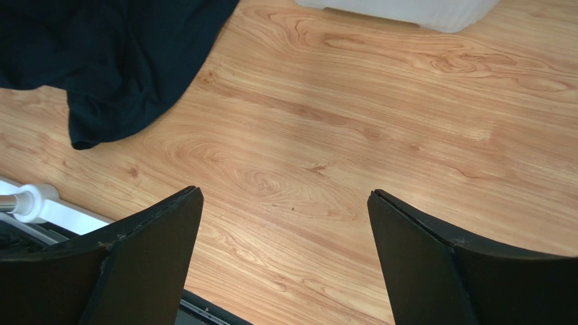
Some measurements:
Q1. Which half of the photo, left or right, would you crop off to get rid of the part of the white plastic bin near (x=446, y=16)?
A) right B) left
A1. A) right

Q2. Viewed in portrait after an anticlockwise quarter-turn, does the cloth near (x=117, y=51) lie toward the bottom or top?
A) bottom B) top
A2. A) bottom

